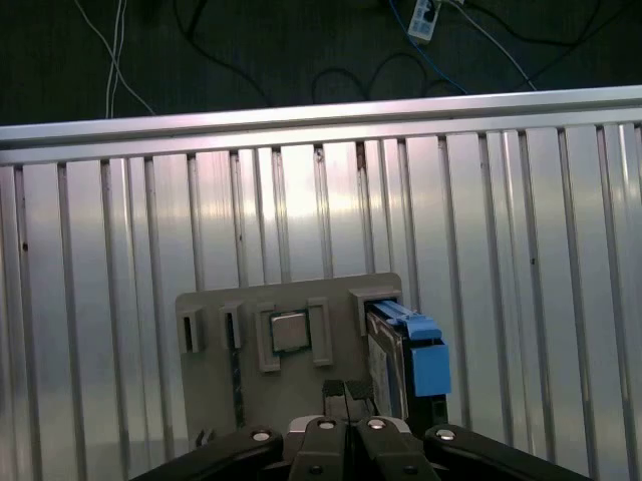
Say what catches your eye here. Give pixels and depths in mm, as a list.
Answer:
- grey holder (206, 402): 359 mm

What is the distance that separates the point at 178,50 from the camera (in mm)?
1200

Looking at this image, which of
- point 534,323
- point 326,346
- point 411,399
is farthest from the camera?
point 534,323

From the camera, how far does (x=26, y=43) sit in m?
1.20

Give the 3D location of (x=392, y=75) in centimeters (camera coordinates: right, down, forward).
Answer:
(22.9, -52.6, 122.8)

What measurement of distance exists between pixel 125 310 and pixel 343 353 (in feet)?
0.67

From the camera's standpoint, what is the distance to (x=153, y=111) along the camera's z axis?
3.921 feet

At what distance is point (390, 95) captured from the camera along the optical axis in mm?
1227

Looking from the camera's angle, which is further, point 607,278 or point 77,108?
point 77,108

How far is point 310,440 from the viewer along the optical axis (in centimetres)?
10.2

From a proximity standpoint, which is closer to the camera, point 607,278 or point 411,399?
point 411,399

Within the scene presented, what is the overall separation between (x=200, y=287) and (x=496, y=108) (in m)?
0.33

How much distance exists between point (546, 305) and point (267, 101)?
3.381ft

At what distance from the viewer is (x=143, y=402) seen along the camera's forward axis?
36.6 centimetres

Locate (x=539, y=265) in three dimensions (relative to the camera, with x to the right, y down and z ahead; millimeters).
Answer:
(214, 19, 383)

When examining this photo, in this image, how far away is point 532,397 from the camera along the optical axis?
0.38 m

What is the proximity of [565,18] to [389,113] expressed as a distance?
1303mm

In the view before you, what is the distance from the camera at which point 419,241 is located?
379mm
